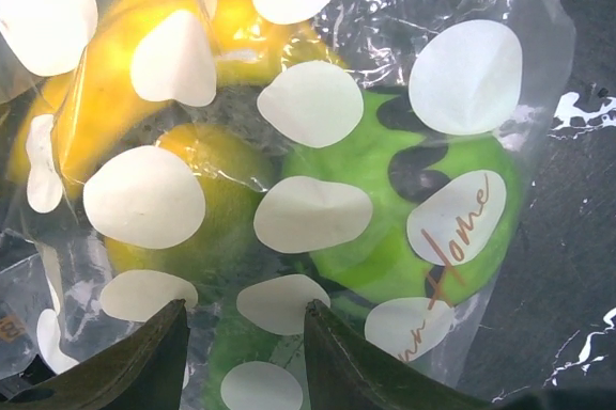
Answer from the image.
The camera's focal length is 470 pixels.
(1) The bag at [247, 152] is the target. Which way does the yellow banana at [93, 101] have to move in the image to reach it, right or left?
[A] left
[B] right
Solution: [B]
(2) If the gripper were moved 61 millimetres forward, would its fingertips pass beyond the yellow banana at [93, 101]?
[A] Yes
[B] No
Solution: [A]
